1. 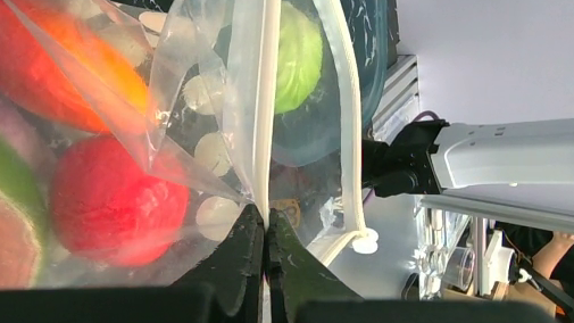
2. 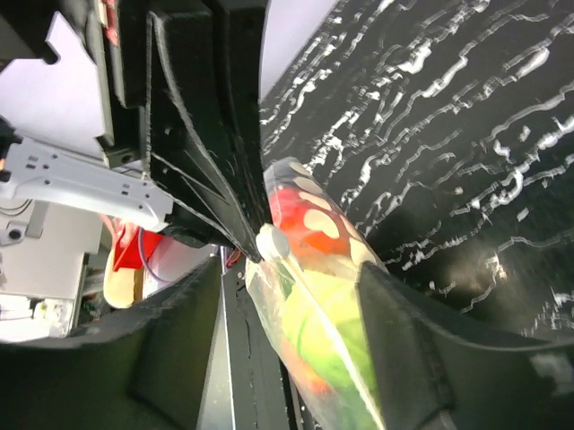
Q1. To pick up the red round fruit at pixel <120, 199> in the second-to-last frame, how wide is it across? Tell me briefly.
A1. 7.2cm

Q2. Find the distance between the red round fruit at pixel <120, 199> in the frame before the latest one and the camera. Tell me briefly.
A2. Roughly 23.5cm from the viewpoint.

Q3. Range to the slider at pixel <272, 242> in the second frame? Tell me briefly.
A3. Maybe 17.4cm.

